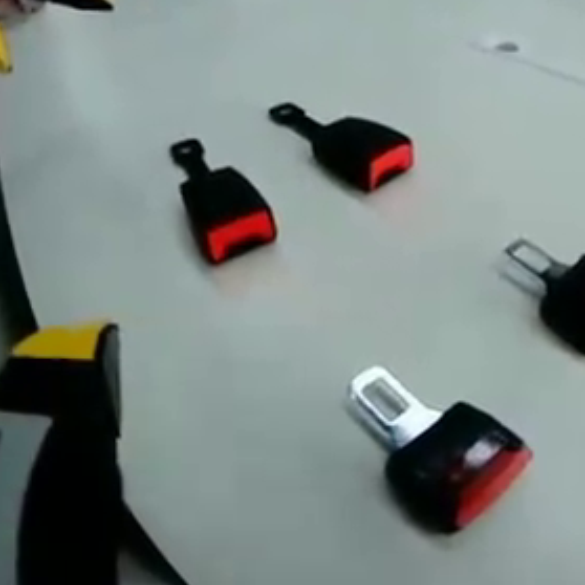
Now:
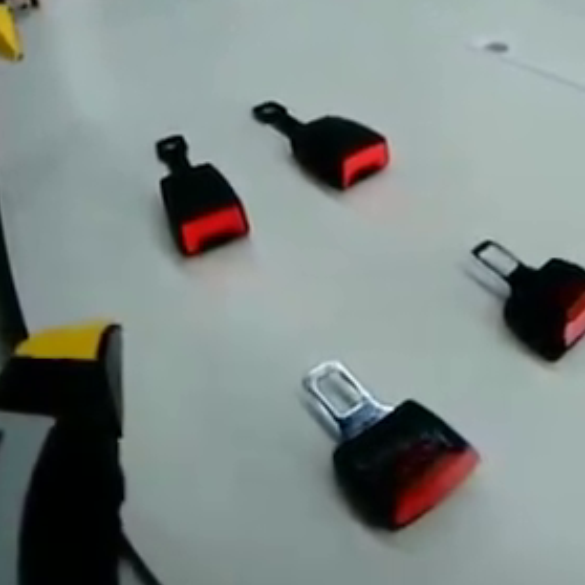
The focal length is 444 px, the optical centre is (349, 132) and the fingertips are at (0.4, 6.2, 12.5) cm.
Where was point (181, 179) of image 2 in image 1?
[200, 184]
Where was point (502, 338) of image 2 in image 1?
[539, 336]
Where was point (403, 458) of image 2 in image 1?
[460, 460]
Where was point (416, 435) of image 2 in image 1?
[471, 436]
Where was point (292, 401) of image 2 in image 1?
[336, 410]
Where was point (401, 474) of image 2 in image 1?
[460, 477]
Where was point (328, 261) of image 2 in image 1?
[359, 264]
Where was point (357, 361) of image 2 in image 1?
[399, 366]
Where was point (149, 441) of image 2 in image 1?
[181, 457]
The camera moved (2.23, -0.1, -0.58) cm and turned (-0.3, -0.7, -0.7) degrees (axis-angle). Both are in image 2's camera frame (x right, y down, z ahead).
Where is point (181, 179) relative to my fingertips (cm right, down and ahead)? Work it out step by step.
In image 1: (200, 184)
Lens distortion: too large to triangulate
Depth ~ 30.0 cm
Right of the camera ~ -12.0 cm
Down from the camera ~ 3.3 cm
Offset = (right, down, depth) - fingertips = (-12.0, 3.3, 30.0) - (0.4, 6.2, 12.5) = (-12.4, -2.9, 17.5) cm
Between the fingers? no
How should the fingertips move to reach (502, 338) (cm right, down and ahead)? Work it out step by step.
In image 1: (539, 336)
Lens distortion: too large to triangulate
Depth ~ 22.1 cm
Right of the camera ~ 8.6 cm
Down from the camera ~ 11.6 cm
Offset = (right, down, depth) - fingertips = (8.6, 11.6, 22.1) - (0.4, 6.2, 12.5) = (8.2, 5.4, 9.6) cm
Between the fingers? no
